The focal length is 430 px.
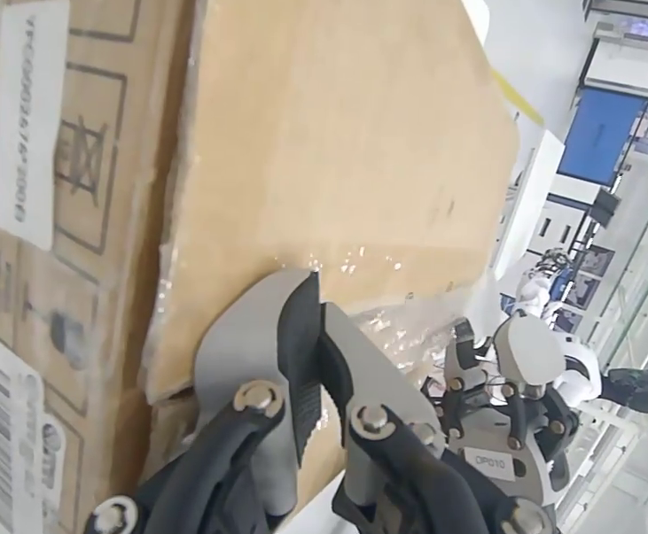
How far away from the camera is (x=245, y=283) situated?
98mm

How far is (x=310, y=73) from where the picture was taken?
9.4cm

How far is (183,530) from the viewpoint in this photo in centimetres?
6.2

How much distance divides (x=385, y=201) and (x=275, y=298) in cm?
6.7

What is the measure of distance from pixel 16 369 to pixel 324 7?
11.3 centimetres

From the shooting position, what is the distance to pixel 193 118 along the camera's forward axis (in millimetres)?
72

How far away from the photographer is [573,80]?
5.310m

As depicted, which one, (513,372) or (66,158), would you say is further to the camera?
(513,372)

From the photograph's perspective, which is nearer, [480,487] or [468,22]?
[480,487]

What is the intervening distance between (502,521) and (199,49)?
0.093m

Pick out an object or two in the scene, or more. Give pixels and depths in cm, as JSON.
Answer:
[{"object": "box", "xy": [315, 62], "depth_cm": 9.5}]

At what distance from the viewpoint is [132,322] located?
8.1 centimetres

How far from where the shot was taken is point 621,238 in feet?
19.695

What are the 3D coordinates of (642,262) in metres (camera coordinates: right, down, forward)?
(4.450, -0.070, 5.876)

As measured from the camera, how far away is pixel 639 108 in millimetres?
5379

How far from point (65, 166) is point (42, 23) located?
0.030 meters

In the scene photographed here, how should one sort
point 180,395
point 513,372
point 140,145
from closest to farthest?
point 140,145
point 180,395
point 513,372

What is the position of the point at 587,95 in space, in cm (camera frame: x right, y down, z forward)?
(346.8, -227.5, 571.3)
